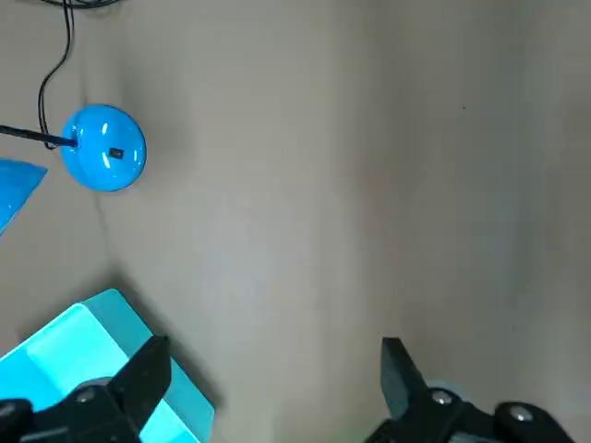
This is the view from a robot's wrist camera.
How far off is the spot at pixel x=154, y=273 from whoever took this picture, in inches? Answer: Around 25.0 in.
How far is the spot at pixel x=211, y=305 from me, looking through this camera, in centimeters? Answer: It's 64.2 cm away.
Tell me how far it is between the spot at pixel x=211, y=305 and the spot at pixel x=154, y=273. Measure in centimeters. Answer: approx 11.7 cm
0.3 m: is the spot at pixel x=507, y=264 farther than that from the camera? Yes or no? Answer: yes
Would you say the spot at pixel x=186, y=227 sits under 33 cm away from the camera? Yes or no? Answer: no
